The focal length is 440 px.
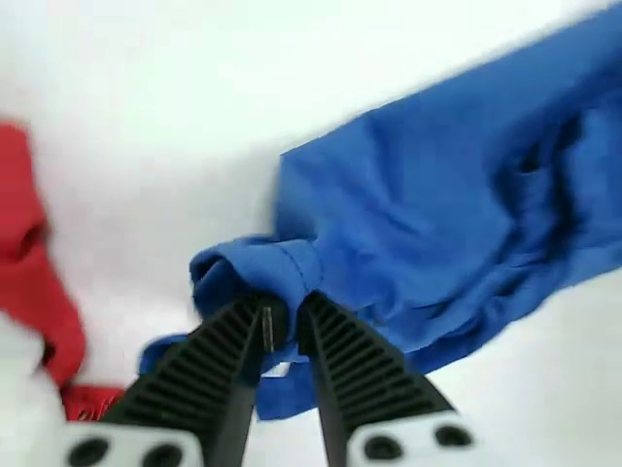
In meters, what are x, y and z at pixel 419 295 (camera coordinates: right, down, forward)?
(0.052, 0.030, 0.208)

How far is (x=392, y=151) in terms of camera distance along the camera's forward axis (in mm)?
200

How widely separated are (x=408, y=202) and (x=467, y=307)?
0.06 m

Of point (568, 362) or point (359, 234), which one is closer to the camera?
point (359, 234)

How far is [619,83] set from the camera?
0.631 ft

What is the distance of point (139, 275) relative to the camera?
0.23m

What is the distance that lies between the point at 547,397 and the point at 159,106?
0.823 ft

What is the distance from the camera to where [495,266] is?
0.696 ft

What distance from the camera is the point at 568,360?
0.759 ft

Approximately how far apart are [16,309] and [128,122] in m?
0.10

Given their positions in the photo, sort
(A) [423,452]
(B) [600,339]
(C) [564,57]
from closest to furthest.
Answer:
(A) [423,452] < (C) [564,57] < (B) [600,339]

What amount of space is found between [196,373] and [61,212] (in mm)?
176

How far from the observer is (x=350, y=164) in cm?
19.8

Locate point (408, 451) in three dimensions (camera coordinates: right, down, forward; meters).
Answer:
(0.016, 0.035, 0.070)

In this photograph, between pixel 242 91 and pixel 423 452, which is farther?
pixel 242 91

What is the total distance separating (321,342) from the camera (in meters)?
0.10

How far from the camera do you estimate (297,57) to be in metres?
0.20

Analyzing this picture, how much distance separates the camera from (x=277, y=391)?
0.23 m

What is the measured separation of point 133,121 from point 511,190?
0.18 m

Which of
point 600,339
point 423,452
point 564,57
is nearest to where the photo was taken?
point 423,452

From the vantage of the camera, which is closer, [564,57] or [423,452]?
[423,452]

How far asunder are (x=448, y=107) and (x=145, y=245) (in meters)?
0.16

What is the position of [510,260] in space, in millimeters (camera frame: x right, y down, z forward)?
(96, 13, 211)
